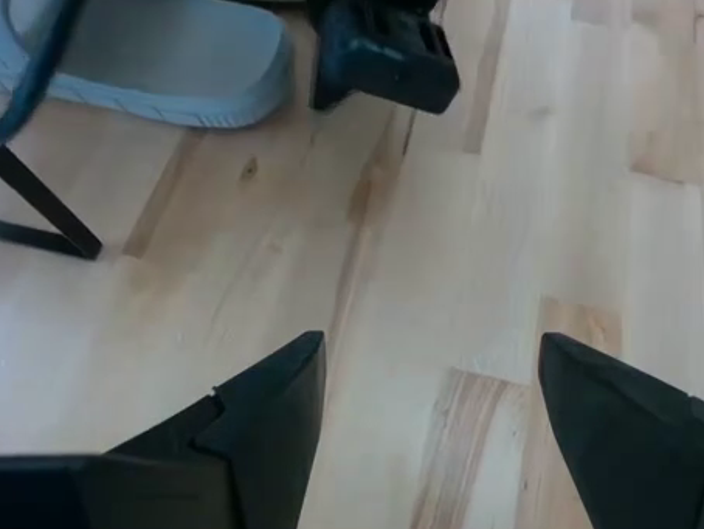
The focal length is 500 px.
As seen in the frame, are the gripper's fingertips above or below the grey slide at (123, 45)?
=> In the frame, the gripper's fingertips are below the grey slide at (123, 45).
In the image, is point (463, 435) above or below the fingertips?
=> Point (463, 435) appears below the fingertips in the image.
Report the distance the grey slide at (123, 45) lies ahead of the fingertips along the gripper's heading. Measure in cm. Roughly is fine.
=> Approx. 22 cm.
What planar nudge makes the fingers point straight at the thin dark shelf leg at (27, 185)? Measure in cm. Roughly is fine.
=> Just 16 cm left and 2 cm up.
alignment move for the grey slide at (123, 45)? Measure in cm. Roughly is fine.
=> Just 17 cm left and 8 cm up.
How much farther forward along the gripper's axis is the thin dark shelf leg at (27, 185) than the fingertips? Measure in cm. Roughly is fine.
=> The thin dark shelf leg at (27, 185): 11 cm.
